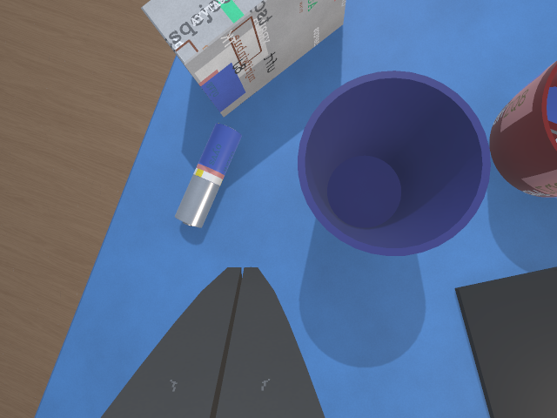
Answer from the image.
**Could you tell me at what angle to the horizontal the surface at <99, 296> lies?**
About 0 degrees.

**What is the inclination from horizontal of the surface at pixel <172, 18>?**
About 0 degrees.

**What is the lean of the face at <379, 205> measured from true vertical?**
About 90 degrees.

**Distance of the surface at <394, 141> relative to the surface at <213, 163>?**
About 10.7 cm.

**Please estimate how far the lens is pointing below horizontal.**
About 82 degrees.

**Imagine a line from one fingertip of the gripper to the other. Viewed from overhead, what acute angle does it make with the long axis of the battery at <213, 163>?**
About 66 degrees.

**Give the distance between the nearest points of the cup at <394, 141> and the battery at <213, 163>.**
About 5.7 cm.

